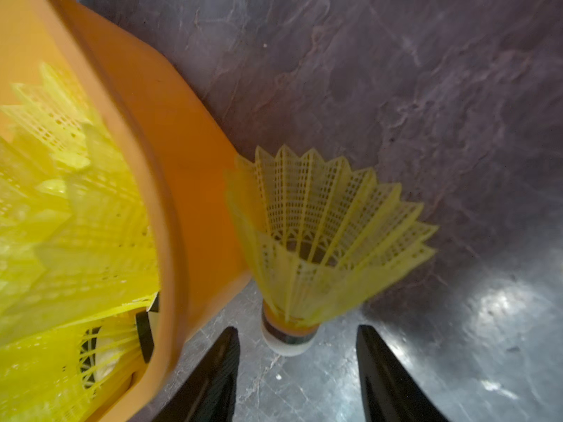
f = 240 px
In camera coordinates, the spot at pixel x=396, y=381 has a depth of 6.5 cm.
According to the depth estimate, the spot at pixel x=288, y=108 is 10.9 cm from the camera.
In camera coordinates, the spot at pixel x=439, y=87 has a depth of 8.1 cm.
